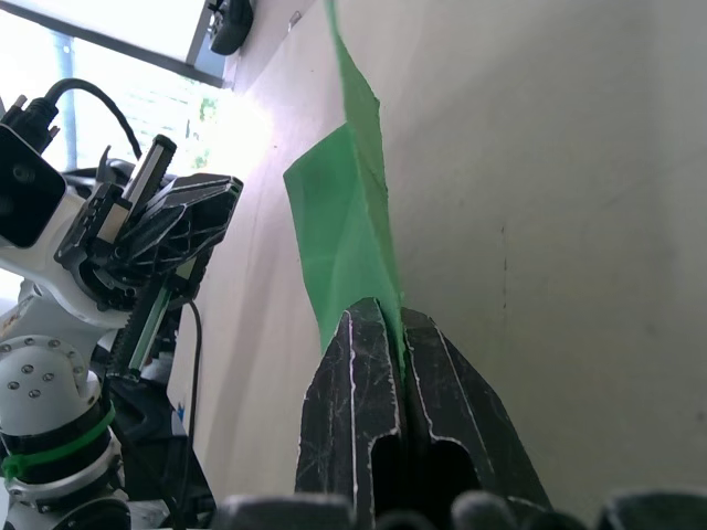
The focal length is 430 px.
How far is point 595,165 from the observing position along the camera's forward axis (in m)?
0.111

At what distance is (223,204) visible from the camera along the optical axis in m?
0.165

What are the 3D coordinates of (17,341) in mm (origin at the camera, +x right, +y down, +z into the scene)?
(-191, 45, 242)

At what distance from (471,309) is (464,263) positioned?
1.7cm

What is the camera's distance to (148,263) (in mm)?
182

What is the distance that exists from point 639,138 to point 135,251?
18.1 cm

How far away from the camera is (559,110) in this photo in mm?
125

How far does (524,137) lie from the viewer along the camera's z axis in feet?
0.443

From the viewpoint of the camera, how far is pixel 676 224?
92mm

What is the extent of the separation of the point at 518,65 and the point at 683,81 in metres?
0.059

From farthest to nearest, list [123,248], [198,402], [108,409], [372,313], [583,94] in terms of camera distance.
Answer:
[198,402] → [108,409] → [123,248] → [583,94] → [372,313]

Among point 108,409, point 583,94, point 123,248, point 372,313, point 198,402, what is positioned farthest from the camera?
point 198,402

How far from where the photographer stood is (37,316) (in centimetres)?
24.2

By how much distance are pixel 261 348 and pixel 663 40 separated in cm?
27.2

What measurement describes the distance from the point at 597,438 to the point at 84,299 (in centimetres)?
21.6

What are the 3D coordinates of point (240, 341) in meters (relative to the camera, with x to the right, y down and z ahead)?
(-0.091, 0.064, 0.348)

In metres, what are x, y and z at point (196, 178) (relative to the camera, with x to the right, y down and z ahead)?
(-0.064, -0.034, 0.175)

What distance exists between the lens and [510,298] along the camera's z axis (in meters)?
0.126

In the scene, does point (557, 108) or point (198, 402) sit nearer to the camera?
point (557, 108)

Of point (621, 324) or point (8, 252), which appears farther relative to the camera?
point (8, 252)

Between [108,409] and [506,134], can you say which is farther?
[108,409]

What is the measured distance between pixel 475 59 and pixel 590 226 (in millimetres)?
91

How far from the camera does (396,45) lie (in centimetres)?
22.7
